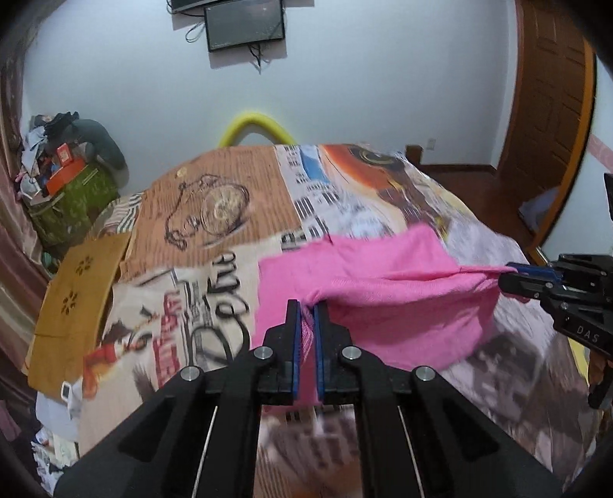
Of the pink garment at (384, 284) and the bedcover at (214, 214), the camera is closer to the pink garment.
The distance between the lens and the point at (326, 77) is 109.8 cm.
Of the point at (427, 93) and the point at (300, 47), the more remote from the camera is the point at (427, 93).
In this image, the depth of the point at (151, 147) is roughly 114.4 cm.
